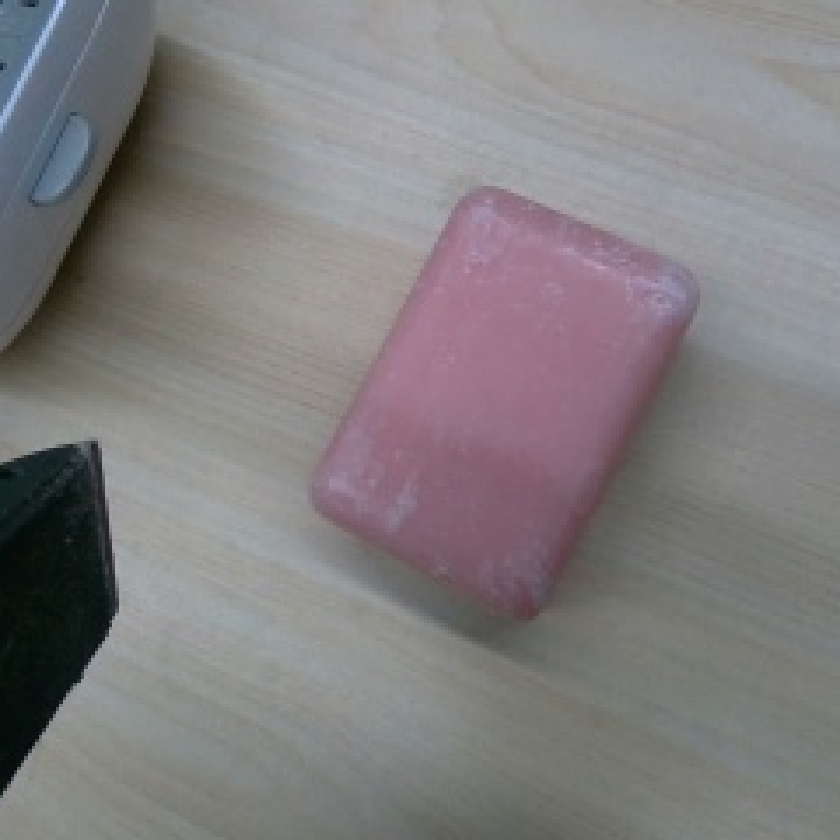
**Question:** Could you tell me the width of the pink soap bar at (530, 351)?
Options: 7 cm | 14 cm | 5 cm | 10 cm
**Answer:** 5 cm

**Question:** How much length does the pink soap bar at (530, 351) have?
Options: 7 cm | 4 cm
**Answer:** 7 cm

